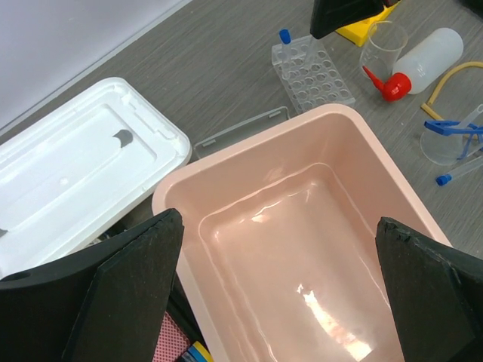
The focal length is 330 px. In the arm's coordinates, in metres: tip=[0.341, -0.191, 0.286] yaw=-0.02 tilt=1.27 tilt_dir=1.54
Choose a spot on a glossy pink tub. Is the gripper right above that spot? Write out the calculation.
Glossy pink tub: pixel (284, 200)
Going straight down, the gripper lands at: (277, 283)
Offset right in the image ≈ 0.009 m
Offset up in the image ≈ 0.106 m
Image right, in the arm's axes = (cos(yaw), sin(yaw)) = (cos(-0.02), sin(-0.02)) = (1.000, -0.020)
Image up, in the arm's axes = (-sin(yaw), cos(yaw)) = (0.020, 1.000)
Move = offset right · image right + offset up · image up = 0.009 · (1.000, -0.020) + 0.106 · (0.020, 1.000) = (0.011, 0.106) m
Target = tip + move = (0.341, -0.191) + (0.011, 0.106) = (0.352, -0.085) m
Distance to move = √(0.011² + 0.106²) = 0.107 m
Lined up (within 0.02 m)? 0.107 ≥ 0.02, so no
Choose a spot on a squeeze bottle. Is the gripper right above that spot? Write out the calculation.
Squeeze bottle: pixel (426, 62)
Going straight down, the gripper lands at: (277, 283)
Offset right in the image ≈ 0.214 m
Offset up in the image ≈ 0.301 m
Image right, in the arm's axes = (cos(yaw), sin(yaw)) = (cos(-0.02), sin(-0.02)) = (1.000, -0.020)
Image up, in the arm's axes = (-sin(yaw), cos(yaw)) = (0.020, 1.000)
Move = offset right · image right + offset up · image up = 0.214 · (1.000, -0.020) + 0.301 · (0.020, 1.000) = (0.220, 0.297) m
Target = tip + move = (0.341, -0.191) + (0.220, 0.297) = (0.561, 0.106) m
Distance to move = √(0.220² + 0.297²) = 0.370 m
Lined up (within 0.02 m)? 0.370 ≥ 0.02, so no
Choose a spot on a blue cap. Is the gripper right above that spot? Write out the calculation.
Blue cap: pixel (284, 33)
Going straight down, the gripper lands at: (277, 283)
Offset right in the image ≈ 0.009 m
Offset up in the image ≈ 0.368 m
Image right, in the arm's axes = (cos(yaw), sin(yaw)) = (cos(-0.02), sin(-0.02)) = (1.000, -0.020)
Image up, in the arm's axes = (-sin(yaw), cos(yaw)) = (0.020, 1.000)
Move = offset right · image right + offset up · image up = 0.009 · (1.000, -0.020) + 0.368 · (0.020, 1.000) = (0.016, 0.368) m
Target = tip + move = (0.341, -0.191) + (0.016, 0.368) = (0.357, 0.177) m
Distance to move = √(0.016² + 0.368²) = 0.368 m
Lined up (within 0.02 m)? 0.368 ≥ 0.02, so no
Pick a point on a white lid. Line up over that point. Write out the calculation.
White lid: pixel (66, 177)
Going straight down, the gripper lands at: (277, 283)
Offset right in the image ≈ -0.272 m
Offset up in the image ≈ 0.127 m
Image right, in the arm's axes = (cos(yaw), sin(yaw)) = (cos(-0.02), sin(-0.02)) = (1.000, -0.020)
Image up, in the arm's axes = (-sin(yaw), cos(yaw)) = (0.020, 1.000)
Move = offset right · image right + offset up · image up = -0.272 · (1.000, -0.020) + 0.127 · (0.020, 1.000) = (-0.269, 0.132) m
Target = tip + move = (0.341, -0.191) + (-0.269, 0.132) = (0.072, -0.059) m
Distance to move = √((-0.269)² + 0.132²) = 0.300 m
Lined up before moving (within 0.02 m)? 0.300 ≥ 0.02, so no
